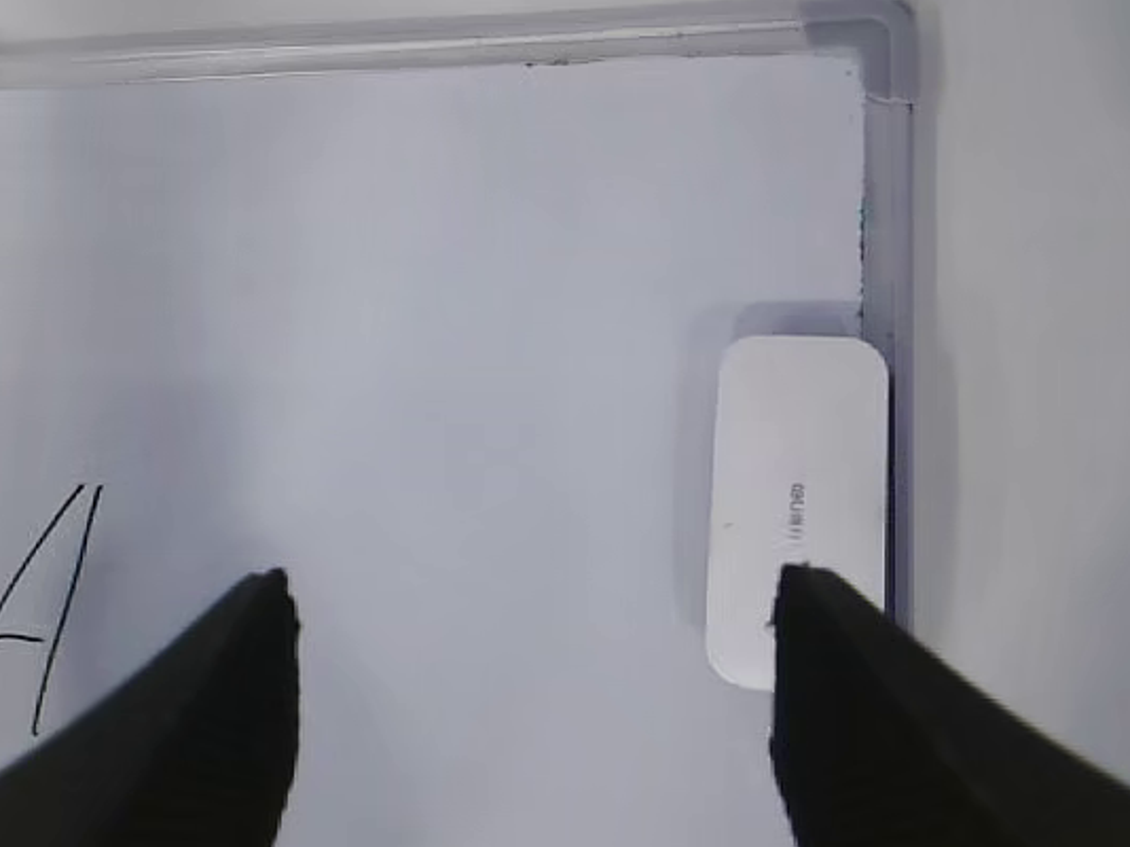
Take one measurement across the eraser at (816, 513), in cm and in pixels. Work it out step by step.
Actual span ≈ 6.4 cm
Edge pixels: (709, 511), (886, 515)
Apparent span = sqrt((886 - 709)^2 + (515 - 511)^2) = 177 px
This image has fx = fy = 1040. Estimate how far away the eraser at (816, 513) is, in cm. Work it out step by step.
Depth = focal length * actual span / apparent span = 1040 * 6.4 / 177 = 37.6 cm
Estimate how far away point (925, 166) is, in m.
0.43
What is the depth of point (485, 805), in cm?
41.5
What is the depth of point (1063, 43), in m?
0.43
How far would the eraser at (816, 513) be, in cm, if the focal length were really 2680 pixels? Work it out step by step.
Depth = focal length * actual span / apparent span = 2680 * 6.4 / 177 = 96.9 cm
